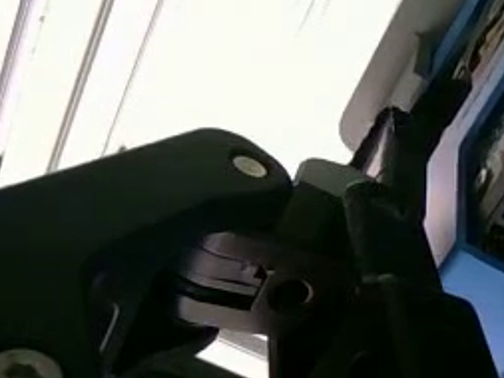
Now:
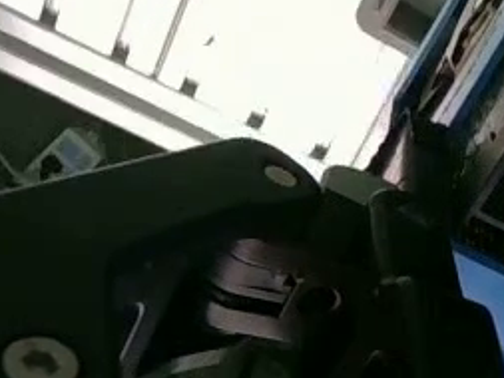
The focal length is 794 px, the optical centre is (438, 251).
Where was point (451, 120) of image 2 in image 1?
moved
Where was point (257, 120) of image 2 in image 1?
hidden
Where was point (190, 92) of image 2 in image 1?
hidden
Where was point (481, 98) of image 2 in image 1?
moved
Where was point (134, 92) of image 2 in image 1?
hidden
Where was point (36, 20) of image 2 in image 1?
out of view
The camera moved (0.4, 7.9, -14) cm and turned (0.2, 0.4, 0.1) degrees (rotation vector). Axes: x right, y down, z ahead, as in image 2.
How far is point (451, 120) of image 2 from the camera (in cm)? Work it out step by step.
Same point in image 1: it moved, so can't triangulate
Depth by eye ~ 15.5 cm
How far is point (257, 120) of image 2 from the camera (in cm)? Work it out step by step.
Same point in image 1: hidden, so can't triangulate
Depth by eye ~ 45.1 cm
